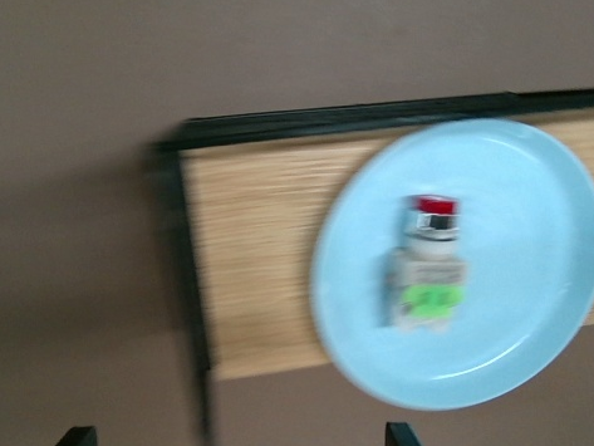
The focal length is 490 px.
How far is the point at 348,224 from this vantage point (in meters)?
0.281

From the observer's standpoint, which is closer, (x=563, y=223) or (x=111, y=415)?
(x=563, y=223)

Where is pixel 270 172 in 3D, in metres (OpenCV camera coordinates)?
(-0.015, -0.027, 0.268)

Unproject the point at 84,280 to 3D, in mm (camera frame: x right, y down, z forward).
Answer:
(-196, 53, 437)

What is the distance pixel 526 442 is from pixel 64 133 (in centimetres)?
60.2

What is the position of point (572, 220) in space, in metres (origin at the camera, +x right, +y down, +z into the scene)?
(0.172, -0.001, 0.312)

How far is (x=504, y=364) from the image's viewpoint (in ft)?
1.115

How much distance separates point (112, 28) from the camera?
0.391 metres

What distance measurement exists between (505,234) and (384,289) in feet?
0.271

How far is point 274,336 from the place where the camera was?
30.0 centimetres

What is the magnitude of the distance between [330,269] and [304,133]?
8.1 cm

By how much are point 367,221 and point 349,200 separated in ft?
0.064

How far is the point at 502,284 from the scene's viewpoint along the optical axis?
320 millimetres

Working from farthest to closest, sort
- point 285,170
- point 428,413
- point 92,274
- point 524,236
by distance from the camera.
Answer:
point 428,413, point 92,274, point 524,236, point 285,170

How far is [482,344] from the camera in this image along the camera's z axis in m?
0.333

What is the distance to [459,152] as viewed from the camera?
0.932 feet

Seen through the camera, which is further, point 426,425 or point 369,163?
point 426,425

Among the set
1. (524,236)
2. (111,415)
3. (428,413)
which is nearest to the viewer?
(524,236)

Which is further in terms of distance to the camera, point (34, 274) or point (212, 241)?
point (34, 274)

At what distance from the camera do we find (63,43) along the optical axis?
38.7 centimetres

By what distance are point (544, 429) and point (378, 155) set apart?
1.570ft

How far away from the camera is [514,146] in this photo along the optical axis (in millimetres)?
294

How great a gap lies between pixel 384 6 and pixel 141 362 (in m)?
0.395
